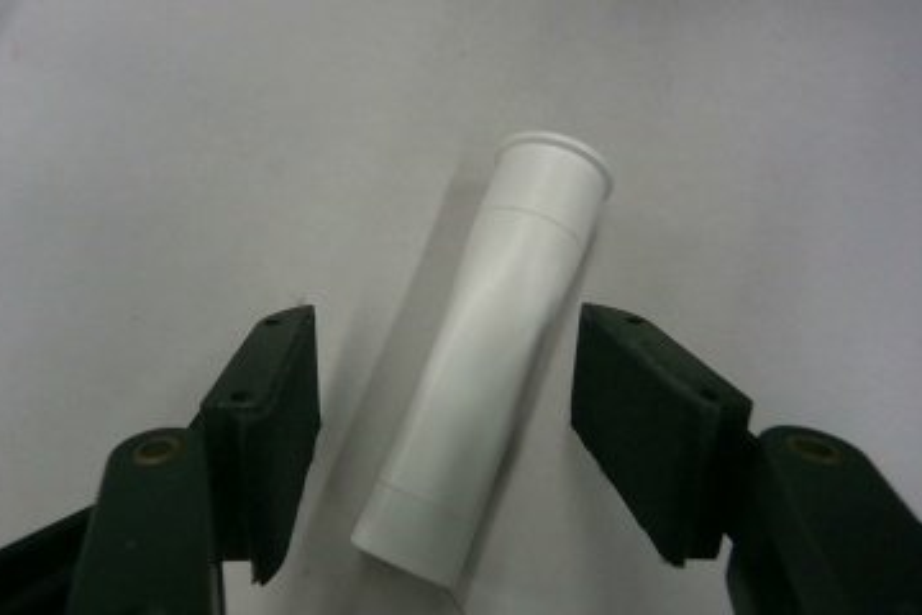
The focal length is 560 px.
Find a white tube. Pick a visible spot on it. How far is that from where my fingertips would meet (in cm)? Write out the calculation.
Where the fingertips would meet: pixel (449, 344), depth ≈ 11.4 cm
White tube: pixel (551, 185), depth ≈ 11.1 cm
Forward = object depth - fingertip depth = 11.1 - 11.4 = -0.3 cm
Right of the fingertips ≈ 2.0 cm
Down from the fingertips ≈ -3.2 cm
Distance = √(forward² + right² + down²) = √((-0.3)² + 2.0² + (-3.2)²) = 3.8 cm
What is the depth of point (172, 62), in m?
0.147
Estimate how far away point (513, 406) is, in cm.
10.4
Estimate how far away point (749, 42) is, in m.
0.157
